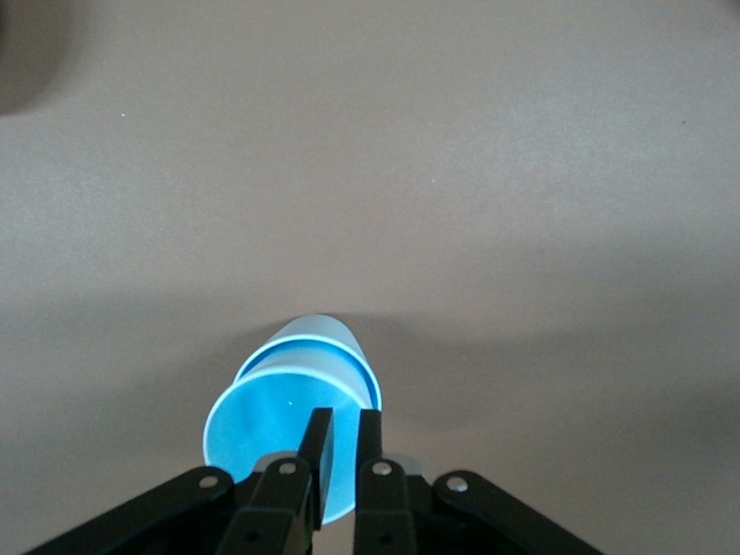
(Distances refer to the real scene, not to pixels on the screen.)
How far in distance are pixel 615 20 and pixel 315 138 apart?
0.21 metres

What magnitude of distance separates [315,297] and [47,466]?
22.0 cm

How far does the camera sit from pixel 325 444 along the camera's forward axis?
142 mm

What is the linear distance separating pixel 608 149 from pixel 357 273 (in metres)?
0.19

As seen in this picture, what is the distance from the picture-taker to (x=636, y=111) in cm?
29.9

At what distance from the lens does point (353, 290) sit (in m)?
0.30

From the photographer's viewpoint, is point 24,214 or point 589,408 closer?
point 24,214

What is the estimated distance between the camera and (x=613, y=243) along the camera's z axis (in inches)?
12.14

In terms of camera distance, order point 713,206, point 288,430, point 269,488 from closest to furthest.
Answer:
point 269,488
point 288,430
point 713,206

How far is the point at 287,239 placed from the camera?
0.30m

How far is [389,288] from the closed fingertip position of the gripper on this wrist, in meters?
0.15

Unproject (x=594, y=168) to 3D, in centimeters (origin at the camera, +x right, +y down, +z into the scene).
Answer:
(15.0, -7.7, 30.2)

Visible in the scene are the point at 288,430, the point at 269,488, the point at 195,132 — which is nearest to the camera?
the point at 269,488

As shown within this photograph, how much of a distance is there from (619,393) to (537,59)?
0.24 meters

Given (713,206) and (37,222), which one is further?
(713,206)

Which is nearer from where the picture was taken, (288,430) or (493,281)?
(288,430)

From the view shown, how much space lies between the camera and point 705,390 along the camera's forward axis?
0.32 meters

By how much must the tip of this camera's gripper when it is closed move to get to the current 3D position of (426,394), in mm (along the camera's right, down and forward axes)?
(47, 17, 150)

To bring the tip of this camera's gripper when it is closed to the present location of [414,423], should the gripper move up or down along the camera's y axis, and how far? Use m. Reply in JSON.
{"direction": "down", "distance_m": 0.038}

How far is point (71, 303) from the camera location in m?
0.29

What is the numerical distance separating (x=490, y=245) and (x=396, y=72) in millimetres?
130

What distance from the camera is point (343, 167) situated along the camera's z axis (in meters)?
0.29

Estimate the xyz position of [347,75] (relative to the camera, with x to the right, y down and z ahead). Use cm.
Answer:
(-1.7, -13.3, 28.7)

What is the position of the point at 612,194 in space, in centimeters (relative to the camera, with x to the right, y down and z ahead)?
(16.3, -6.0, 30.4)

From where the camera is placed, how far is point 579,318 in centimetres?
31.3

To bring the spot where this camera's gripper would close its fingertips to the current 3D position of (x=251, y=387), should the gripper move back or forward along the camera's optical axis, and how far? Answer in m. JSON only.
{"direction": "forward", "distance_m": 0.060}

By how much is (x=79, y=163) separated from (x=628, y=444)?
42.6 centimetres
